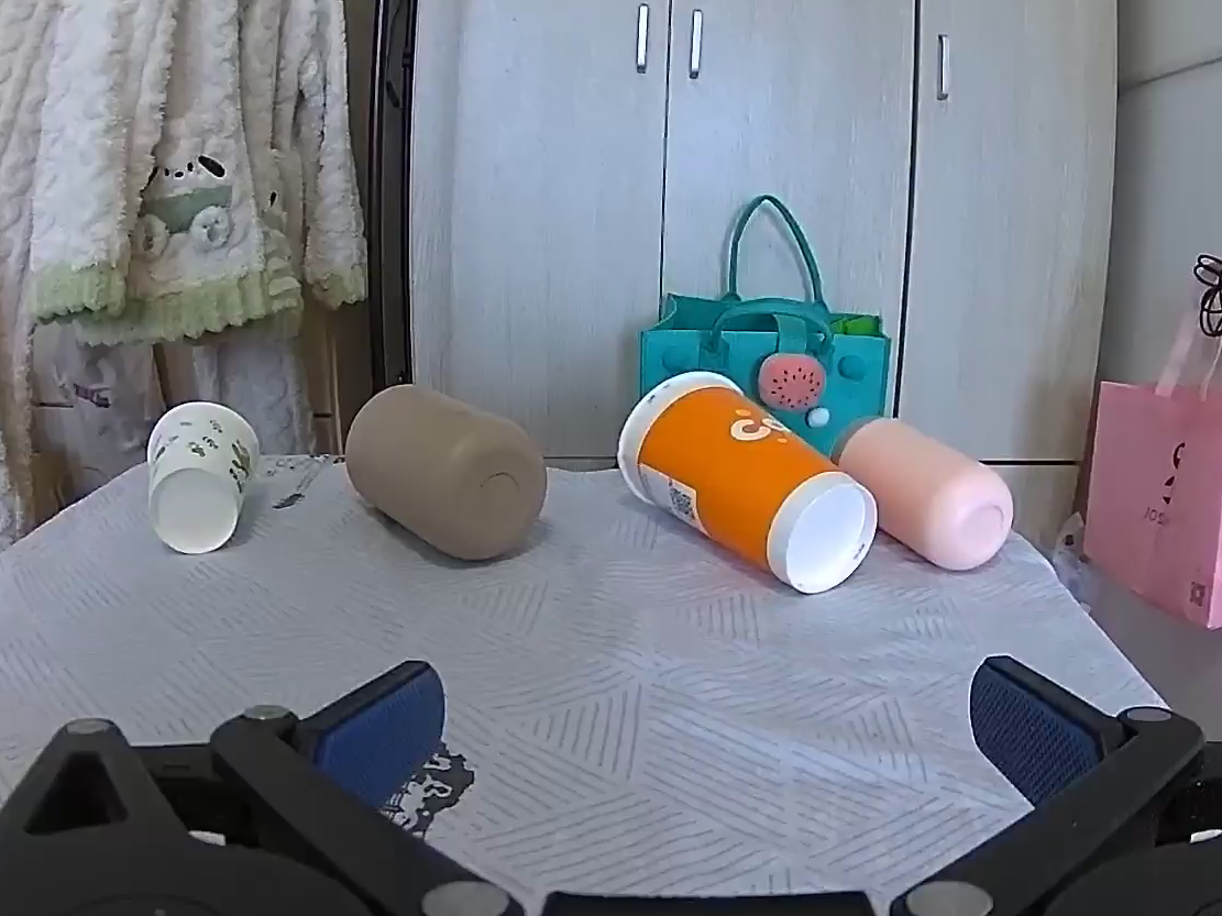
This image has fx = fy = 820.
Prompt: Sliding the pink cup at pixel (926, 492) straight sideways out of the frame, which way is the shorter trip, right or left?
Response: right

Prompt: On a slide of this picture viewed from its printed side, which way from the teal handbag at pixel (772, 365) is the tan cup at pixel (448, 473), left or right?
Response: left

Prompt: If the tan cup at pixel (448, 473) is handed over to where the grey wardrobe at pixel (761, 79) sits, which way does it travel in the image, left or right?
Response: right

